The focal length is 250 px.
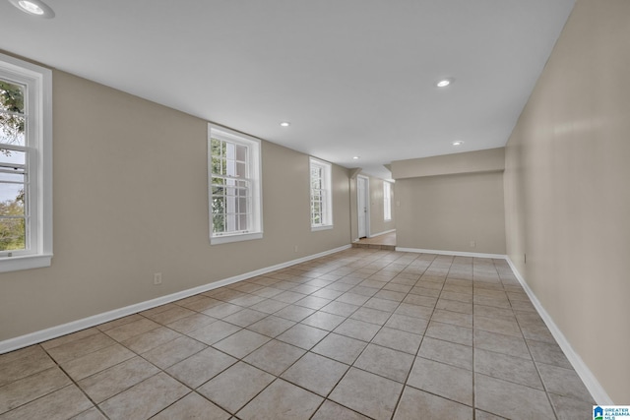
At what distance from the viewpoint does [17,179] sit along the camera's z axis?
2.11 meters

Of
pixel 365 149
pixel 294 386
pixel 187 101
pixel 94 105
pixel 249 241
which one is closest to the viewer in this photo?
pixel 294 386

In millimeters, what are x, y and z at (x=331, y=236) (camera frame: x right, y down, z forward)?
(422, 690, 6441)

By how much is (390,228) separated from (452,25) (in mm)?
9492

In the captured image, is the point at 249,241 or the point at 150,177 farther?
the point at 249,241

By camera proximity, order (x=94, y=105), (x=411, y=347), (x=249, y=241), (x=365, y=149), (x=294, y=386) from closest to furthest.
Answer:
(x=294, y=386)
(x=411, y=347)
(x=94, y=105)
(x=249, y=241)
(x=365, y=149)

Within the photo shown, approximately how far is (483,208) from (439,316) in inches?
163

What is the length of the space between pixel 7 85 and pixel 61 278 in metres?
1.74

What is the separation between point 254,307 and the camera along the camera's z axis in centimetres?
288

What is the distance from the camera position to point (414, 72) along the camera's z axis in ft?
7.77

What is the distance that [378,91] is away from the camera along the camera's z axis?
275 centimetres

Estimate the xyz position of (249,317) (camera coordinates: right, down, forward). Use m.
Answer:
(-0.69, 1.13, 2.62)

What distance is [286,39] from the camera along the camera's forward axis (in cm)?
190

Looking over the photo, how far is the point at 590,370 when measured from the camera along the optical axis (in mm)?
1520

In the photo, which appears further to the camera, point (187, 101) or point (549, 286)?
point (187, 101)

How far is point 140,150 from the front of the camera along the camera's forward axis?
282 cm

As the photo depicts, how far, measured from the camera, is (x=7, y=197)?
2068 millimetres

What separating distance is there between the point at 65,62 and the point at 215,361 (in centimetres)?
283

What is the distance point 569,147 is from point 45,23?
377cm

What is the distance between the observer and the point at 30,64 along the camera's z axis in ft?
6.93

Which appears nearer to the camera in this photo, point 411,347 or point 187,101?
point 411,347

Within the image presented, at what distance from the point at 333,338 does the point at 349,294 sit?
1.16 metres

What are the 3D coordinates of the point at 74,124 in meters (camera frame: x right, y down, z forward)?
(-2.29, -0.81, 2.36)
